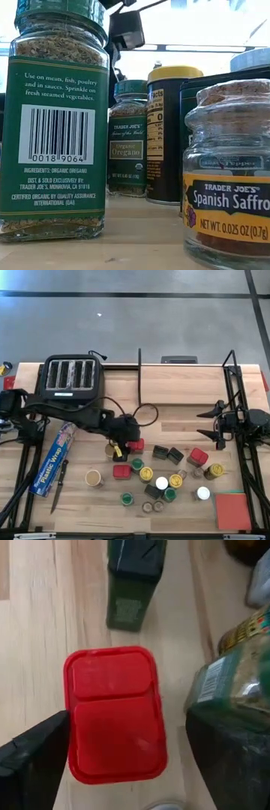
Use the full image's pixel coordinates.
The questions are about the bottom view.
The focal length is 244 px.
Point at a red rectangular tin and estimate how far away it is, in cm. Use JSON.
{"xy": [115, 714], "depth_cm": 11.0}
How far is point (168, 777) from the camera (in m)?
0.190
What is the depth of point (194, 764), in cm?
19.2
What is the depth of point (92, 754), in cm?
10.8
